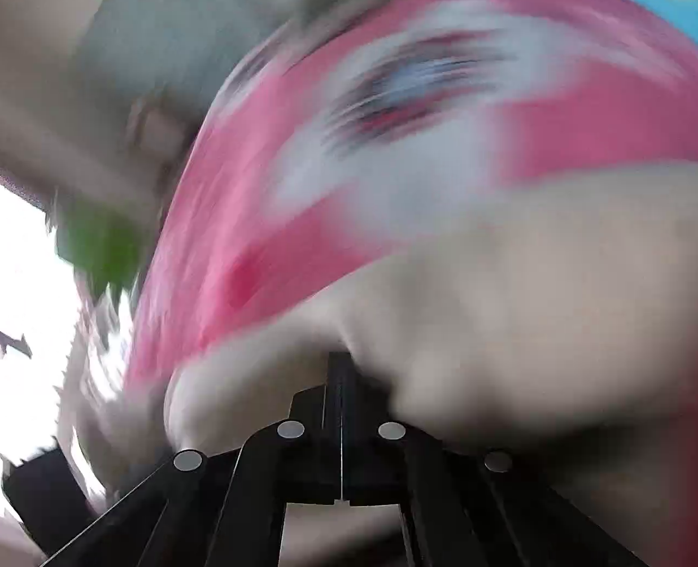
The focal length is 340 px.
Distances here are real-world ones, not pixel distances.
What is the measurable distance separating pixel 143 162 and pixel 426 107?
197.7 centimetres

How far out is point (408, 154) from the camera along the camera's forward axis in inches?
6.19

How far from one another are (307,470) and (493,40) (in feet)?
0.716

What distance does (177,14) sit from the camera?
105.1 cm

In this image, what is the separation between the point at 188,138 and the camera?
5.393 ft

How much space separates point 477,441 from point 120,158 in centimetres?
210.4

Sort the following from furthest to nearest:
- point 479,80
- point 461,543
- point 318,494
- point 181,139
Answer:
point 181,139 → point 479,80 → point 318,494 → point 461,543

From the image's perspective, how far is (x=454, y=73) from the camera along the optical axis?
0.153 m

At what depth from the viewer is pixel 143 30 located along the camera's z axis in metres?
1.084

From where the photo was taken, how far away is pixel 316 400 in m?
0.099

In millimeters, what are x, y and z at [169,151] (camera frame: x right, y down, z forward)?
(-1040, -760, 1620)

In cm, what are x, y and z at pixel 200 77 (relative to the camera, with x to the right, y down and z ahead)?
(-79.9, -110.6, 141.2)

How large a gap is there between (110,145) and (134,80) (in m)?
0.403

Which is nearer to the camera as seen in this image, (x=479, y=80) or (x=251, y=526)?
(x=251, y=526)

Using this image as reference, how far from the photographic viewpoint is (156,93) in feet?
4.772

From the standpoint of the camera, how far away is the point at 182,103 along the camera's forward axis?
1540 mm

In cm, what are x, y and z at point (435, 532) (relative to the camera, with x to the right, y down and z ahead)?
(1.6, 4.6, 4.8)

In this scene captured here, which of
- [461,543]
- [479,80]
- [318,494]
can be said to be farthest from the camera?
[479,80]

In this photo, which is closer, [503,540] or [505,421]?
[503,540]

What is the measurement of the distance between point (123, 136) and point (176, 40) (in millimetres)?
662

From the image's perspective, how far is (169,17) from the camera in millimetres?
1057
